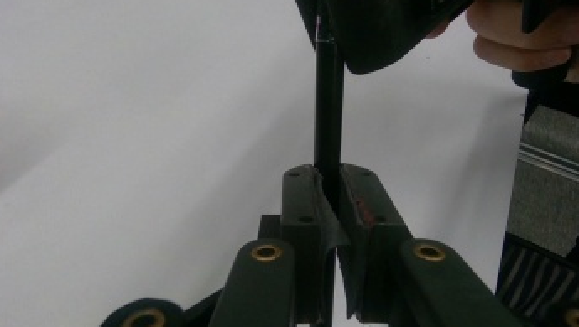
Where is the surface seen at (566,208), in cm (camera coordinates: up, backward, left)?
(-14.5, -114.9, -88.6)

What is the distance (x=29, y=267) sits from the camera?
6.89 inches

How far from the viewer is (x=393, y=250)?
77mm

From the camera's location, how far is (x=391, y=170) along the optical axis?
0.235 metres

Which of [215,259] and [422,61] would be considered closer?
[215,259]

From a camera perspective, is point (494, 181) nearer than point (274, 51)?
Yes

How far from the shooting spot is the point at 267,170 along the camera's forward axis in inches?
8.92

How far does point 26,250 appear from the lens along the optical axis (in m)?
0.181

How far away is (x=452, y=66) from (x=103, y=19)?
0.303 m

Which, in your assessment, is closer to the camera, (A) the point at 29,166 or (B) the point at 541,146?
(A) the point at 29,166

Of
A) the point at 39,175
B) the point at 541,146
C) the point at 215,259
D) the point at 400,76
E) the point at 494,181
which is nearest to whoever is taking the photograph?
the point at 215,259

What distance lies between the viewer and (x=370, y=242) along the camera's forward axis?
0.258 ft

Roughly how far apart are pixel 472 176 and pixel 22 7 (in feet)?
1.271

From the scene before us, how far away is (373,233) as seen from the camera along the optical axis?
0.079m

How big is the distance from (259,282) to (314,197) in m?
0.032

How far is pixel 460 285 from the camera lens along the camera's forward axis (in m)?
0.063

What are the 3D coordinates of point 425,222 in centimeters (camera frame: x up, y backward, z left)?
(-3.5, -21.2, -8.0)

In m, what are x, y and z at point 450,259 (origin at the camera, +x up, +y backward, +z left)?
(-0.019, -0.071, -0.032)

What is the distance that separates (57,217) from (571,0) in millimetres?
283

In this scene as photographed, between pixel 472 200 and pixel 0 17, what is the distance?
391 mm

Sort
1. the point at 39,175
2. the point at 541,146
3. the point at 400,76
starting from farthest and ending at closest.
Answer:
1. the point at 541,146
2. the point at 400,76
3. the point at 39,175

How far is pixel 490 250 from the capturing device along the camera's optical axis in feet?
0.669

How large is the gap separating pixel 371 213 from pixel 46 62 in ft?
0.954
